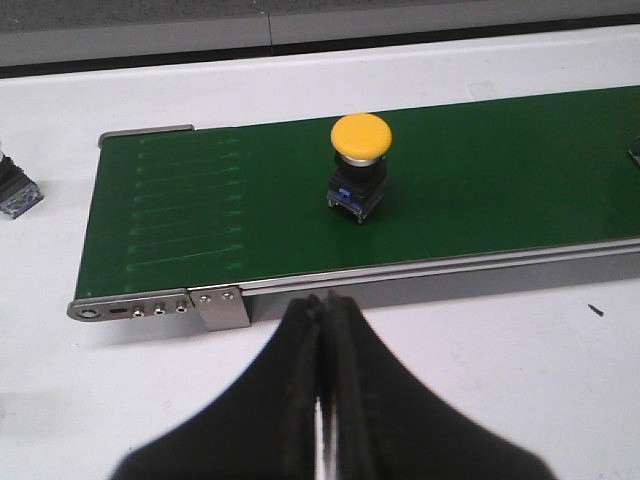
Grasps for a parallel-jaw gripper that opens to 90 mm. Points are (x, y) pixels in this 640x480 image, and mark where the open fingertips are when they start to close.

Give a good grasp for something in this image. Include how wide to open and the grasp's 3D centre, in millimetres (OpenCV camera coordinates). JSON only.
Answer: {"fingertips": [[315, 161], [404, 166]], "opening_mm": 59, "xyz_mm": [26, -36, 326]}

